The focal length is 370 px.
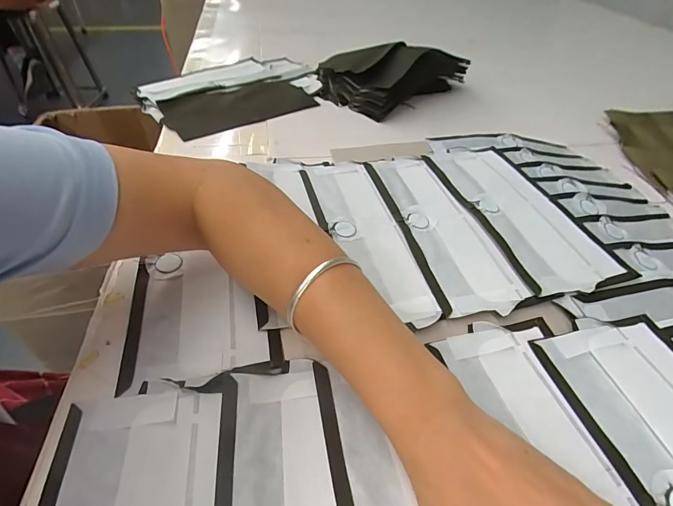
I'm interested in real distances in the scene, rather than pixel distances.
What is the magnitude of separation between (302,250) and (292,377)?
0.301 ft

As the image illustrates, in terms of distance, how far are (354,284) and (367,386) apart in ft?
0.21

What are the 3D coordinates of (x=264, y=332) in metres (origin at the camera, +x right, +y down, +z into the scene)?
(-0.055, 0.060, 0.282)

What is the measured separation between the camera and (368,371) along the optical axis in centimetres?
20.5

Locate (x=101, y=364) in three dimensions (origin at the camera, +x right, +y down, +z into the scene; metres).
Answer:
(-0.163, 0.077, 0.258)

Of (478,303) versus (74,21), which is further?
(74,21)

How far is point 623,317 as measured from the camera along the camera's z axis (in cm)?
30.1

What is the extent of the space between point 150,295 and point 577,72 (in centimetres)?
110.4

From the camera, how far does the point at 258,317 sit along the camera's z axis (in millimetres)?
284

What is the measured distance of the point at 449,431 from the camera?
19.1 cm

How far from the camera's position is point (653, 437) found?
0.776 feet

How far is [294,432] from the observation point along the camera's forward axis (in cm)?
23.9

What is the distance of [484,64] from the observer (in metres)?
0.67

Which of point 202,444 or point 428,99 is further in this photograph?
point 428,99

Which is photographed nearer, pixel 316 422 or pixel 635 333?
pixel 316 422

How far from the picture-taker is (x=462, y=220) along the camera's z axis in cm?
38.1

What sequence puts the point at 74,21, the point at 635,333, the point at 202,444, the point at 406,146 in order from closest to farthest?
the point at 202,444, the point at 635,333, the point at 406,146, the point at 74,21

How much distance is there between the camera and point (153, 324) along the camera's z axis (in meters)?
0.28

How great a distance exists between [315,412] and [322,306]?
0.07 meters

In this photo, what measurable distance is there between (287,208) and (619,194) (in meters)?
0.41

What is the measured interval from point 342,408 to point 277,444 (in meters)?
0.04

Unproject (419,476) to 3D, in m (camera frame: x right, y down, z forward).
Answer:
(0.042, 0.114, 0.189)

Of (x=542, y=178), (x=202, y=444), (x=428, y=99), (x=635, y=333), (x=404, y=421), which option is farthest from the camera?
(x=428, y=99)
